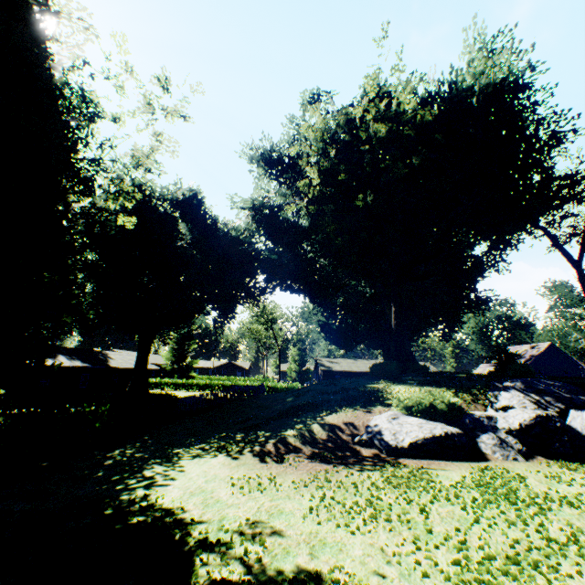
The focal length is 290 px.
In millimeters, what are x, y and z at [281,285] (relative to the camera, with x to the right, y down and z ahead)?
(-1168, -701, 29906)

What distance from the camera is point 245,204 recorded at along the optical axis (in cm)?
3303

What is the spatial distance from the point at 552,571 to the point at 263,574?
458 cm

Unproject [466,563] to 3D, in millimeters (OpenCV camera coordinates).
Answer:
(2823, 4394, 4742)

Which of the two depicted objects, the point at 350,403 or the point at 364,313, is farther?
the point at 364,313

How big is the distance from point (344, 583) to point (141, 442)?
47.2 ft

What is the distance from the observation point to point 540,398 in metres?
13.5

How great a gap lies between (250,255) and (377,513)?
100 feet

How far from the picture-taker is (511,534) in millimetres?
5789

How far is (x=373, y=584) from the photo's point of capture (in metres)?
4.21

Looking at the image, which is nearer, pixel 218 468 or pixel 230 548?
pixel 230 548

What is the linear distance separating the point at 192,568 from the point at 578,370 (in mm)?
76286

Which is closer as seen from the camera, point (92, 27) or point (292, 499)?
point (292, 499)

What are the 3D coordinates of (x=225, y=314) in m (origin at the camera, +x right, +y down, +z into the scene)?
(-9.32, 3.11, 40.59)

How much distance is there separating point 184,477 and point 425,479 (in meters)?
6.99

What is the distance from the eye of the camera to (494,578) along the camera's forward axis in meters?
4.44

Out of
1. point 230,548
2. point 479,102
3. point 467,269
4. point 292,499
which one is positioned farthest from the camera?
point 467,269

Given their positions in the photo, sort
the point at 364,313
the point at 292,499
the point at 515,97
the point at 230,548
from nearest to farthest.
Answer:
the point at 230,548 → the point at 292,499 → the point at 515,97 → the point at 364,313

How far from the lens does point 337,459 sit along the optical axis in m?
10.4

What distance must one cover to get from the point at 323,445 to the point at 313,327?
3264 centimetres

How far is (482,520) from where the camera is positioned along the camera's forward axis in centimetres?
630

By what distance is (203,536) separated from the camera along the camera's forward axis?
5.45m

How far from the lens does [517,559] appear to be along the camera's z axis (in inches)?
190
